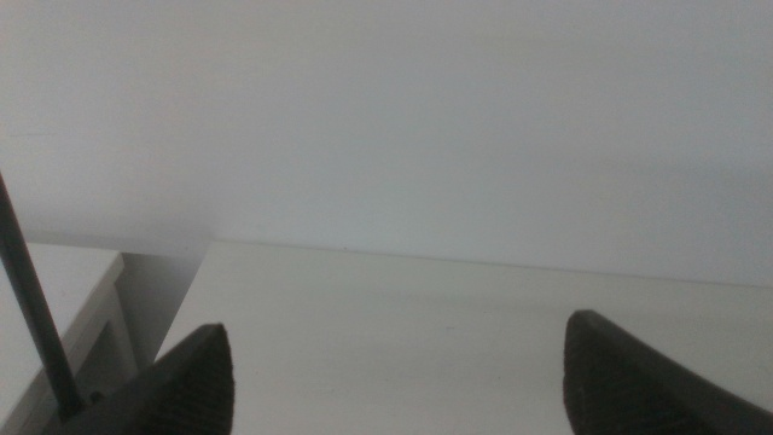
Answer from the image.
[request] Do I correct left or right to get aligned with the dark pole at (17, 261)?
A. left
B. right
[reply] A. left
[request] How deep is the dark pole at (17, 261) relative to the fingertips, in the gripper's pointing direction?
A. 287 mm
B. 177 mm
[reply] A. 287 mm
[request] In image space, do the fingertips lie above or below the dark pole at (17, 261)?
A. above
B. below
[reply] B. below
